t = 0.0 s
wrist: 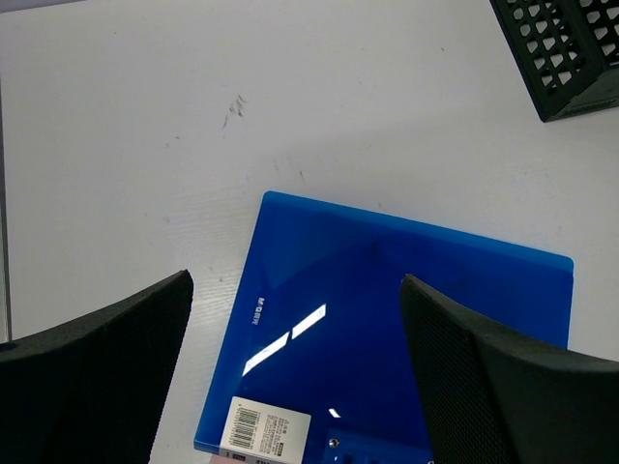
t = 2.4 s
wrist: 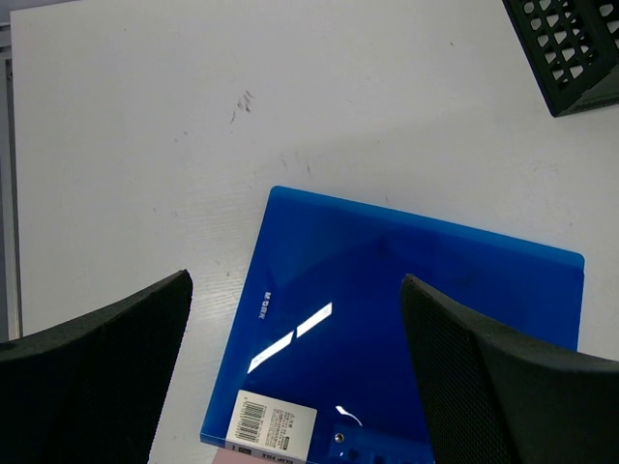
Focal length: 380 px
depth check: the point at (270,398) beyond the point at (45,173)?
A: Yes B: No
B

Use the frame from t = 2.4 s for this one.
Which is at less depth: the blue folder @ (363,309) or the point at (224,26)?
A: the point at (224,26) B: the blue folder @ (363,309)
B

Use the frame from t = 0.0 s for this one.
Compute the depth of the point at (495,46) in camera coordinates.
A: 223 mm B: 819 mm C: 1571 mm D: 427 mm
D

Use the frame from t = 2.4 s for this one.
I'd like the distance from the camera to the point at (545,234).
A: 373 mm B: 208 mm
A

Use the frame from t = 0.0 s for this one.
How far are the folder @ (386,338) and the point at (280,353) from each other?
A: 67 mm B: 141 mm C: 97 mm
C

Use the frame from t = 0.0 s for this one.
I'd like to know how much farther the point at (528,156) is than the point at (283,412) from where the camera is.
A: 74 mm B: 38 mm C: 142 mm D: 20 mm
A

